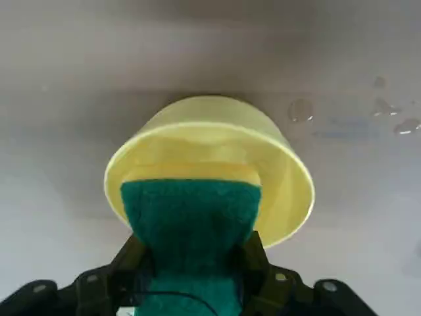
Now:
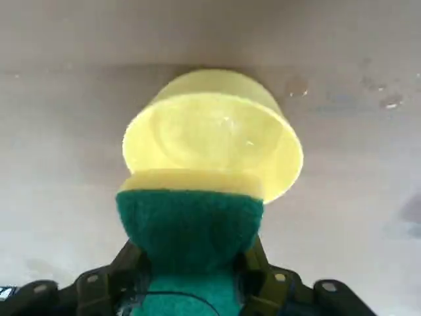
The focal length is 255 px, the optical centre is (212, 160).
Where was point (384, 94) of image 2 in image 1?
[398, 118]
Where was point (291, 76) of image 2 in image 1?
[294, 100]
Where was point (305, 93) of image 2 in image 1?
[310, 118]
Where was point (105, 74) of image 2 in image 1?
[91, 102]
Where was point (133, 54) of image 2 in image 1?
[122, 81]
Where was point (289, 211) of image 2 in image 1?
[296, 246]
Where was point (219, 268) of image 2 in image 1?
moved
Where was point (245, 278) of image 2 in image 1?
on the gripper
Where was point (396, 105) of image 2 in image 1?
[410, 131]
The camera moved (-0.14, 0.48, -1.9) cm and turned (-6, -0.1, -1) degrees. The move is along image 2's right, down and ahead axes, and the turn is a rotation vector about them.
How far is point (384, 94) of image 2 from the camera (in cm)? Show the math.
Same point in image 1: (398, 118)
Lens distortion: small
With the camera's turn undone = (398, 118) rotated by (6, 0.1, 1) degrees = (404, 93)
Disparity in x = 404 - 384 = 20 px
Pixels from centre = 404 - 212 = 192 px
Depth = (focal length × move right - pixels from centre × move ahead) / disparity = (255 × (-0.14) - 192 × (-1.9)) / 20 = (-35.7 - (-364.8)) / 20 = 329.1 / 20 = 16.5 cm
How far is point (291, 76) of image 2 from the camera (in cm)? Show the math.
Same point in image 1: (294, 100)
Lens distortion: small
With the camera's turn undone = (294, 100) rotated by (6, 0.1, 1) degrees = (298, 72)
Disparity in x = 298 - 291 = 7 px, too small to triangulate
Depth by eye ≈ 16.6 cm
